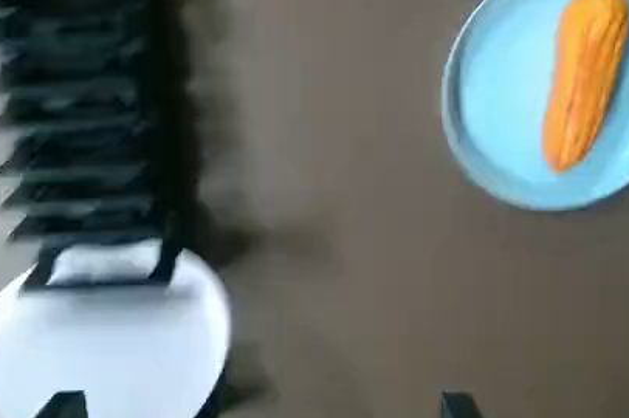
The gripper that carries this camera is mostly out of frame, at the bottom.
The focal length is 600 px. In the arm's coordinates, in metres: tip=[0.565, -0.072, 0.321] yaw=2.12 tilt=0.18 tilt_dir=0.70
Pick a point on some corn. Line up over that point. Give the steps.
Corn: at (586, 75)
Where the gripper would land: (279, 137)
Gap right in the picture ~ 0.213 m
Gap up in the picture ~ 0.050 m
Picture right, in the arm's axes = (cos(yaw), sin(yaw)) = (cos(2.12), sin(2.12)) = (-0.522, 0.853)
Picture up, in the arm's axes = (-sin(yaw), cos(yaw)) = (-0.853, -0.522)
Move = gap right * picture right + gap up * picture up = 0.213 * (-0.522, 0.853) + 0.050 * (-0.853, -0.522) = (-0.154, 0.156) m
Target = tip + move = (0.565, -0.072) + (-0.154, 0.156) = (0.411, 0.084) m
Length of the move = sqrt((-0.154)**2 + 0.156**2) = 0.219 m
Lined up before the move (within 0.02 m)? 0.219 >= 0.02, so no
